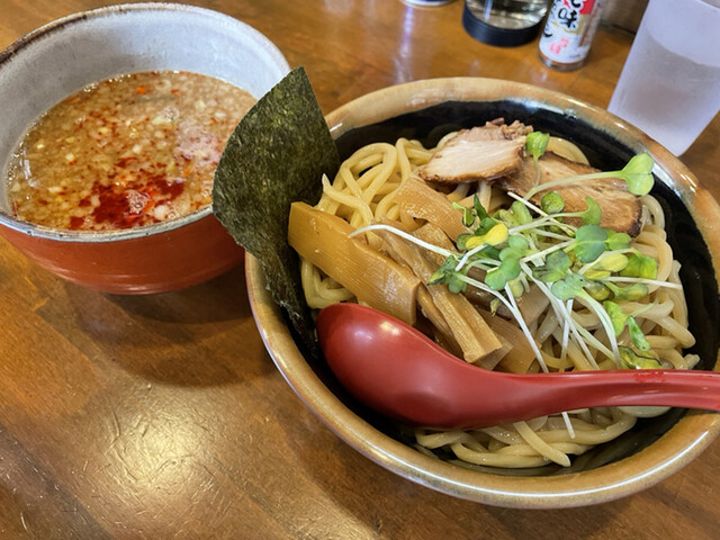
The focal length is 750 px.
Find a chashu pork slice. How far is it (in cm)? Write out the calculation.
Location: (576, 192)
Endpoints: (518, 169), (641, 214)
Apparent size = sqrt((641 - 518)^2 + (214 - 169)^2) = 131 px
Real size: about 5.2 cm
Distance from the camera = focal length * real size / apparent size = 750 * 5.2 / 131 = 29.8 cm
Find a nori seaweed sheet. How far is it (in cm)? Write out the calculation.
Location: (273, 183)
Endpoints: (291, 71), (298, 334)
Apparent size = sqrt((298 - 291)^2 + (334 - 71)^2) = 263 px
Real size: about 10.1 cm
Distance from the camera = focal length * real size / apparent size = 750 * 10.1 / 263 = 28.8 cm
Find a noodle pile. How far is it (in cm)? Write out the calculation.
Location: (538, 434)
Endpoints: (339, 174), (656, 414)
Apparent size = sqrt((656 - 339)^2 + (414 - 174)^2) = 398 px
Real size: about 14.9 cm
Distance from the camera = focal length * real size / apparent size = 750 * 14.9 / 398 = 28.1 cm
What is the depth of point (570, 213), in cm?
28.2
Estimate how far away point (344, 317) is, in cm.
26.5
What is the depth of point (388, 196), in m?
0.309
